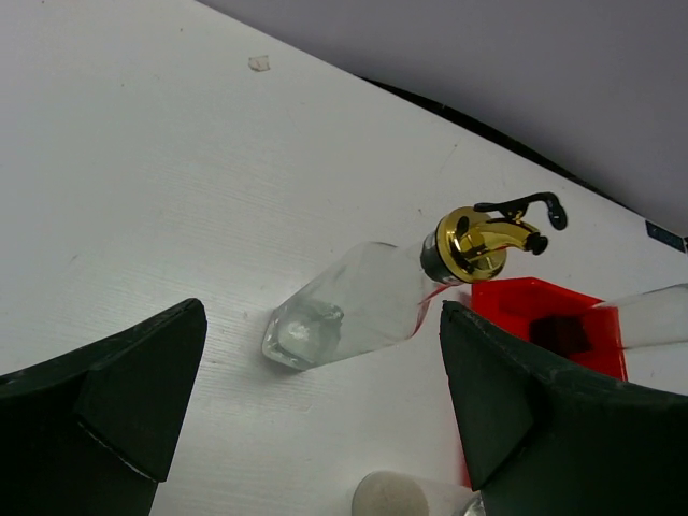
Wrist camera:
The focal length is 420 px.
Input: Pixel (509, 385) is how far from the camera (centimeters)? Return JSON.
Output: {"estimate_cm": 8.8}
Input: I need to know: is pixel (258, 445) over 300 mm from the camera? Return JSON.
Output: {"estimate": true}
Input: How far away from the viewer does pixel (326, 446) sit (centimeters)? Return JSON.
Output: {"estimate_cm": 39.3}
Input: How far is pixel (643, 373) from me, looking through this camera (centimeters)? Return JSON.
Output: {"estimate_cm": 61.3}
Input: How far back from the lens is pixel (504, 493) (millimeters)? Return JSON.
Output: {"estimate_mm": 91}
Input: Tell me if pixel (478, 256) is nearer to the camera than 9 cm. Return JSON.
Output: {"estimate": false}
